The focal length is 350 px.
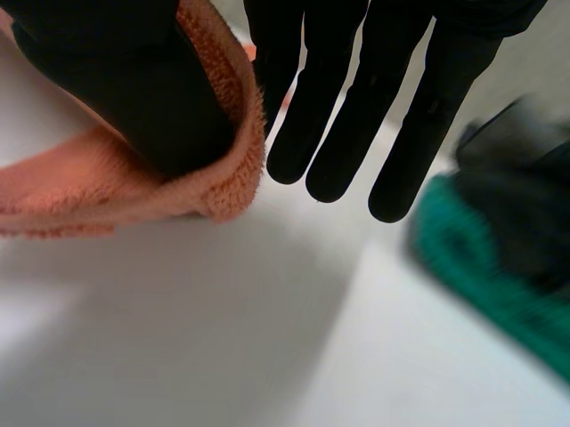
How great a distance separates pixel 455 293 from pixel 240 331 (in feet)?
0.495

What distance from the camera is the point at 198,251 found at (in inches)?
6.18

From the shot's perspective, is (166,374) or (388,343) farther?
(388,343)

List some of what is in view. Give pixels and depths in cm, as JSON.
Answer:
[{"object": "green cloth", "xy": [485, 267], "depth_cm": 20.1}]

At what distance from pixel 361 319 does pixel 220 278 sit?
73mm

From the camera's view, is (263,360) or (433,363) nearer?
(263,360)

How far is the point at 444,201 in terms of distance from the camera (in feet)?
0.731

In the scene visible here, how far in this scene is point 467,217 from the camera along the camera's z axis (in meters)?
0.208

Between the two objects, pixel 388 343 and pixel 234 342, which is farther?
pixel 388 343

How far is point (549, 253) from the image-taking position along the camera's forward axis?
18.1cm

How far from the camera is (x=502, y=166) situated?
0.225m

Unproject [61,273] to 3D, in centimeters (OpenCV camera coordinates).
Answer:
(-7.6, 2.2, 12.0)

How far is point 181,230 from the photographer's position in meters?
0.161

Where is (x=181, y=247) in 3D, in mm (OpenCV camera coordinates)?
(-44, 16, 154)

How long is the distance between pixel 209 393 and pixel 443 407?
10.6cm

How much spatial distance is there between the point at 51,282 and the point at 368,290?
14.7cm

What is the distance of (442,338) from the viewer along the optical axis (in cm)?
18.9

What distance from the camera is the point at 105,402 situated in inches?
3.85
